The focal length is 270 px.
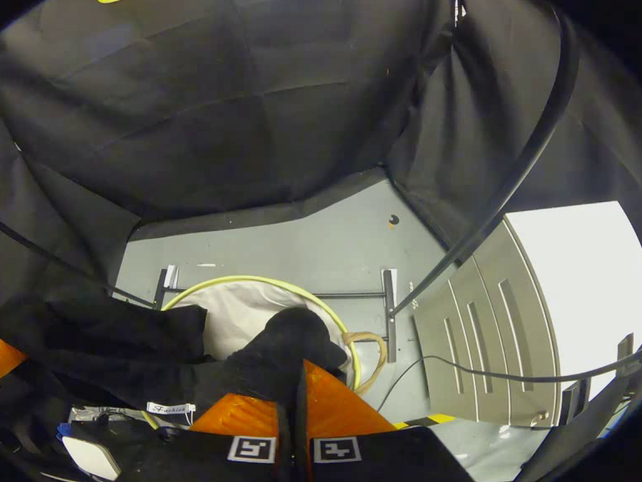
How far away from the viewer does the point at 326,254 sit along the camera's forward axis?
3.520 feet

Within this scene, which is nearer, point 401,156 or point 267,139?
point 267,139

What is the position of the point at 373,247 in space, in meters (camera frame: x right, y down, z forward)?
(0.220, 0.031, 1.100)

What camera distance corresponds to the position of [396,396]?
0.713 metres

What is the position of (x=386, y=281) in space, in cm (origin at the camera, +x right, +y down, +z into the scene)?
(24.7, 16.8, 97.6)

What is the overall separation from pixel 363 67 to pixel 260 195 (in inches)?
29.60

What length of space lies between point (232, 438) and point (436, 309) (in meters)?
0.678

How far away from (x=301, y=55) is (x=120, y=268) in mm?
1264

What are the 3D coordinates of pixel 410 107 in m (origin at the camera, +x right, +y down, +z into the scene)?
(0.413, -0.672, 1.011)

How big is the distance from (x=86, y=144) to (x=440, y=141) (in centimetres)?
142.4

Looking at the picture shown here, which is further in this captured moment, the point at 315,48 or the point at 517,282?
the point at 315,48

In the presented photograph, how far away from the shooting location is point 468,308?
18.74 inches

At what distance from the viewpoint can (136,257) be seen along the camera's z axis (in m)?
1.033

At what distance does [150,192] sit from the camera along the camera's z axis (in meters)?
0.959

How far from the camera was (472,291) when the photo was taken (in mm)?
464

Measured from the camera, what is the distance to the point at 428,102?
922 mm

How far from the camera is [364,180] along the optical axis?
1305 mm

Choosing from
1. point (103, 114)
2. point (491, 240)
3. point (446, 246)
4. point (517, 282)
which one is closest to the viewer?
point (517, 282)

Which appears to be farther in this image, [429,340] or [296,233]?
[296,233]

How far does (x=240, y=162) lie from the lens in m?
0.980

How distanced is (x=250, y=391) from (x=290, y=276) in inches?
35.98

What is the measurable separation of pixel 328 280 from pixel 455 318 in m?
0.548

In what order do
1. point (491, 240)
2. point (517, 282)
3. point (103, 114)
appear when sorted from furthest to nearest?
point (103, 114) → point (491, 240) → point (517, 282)
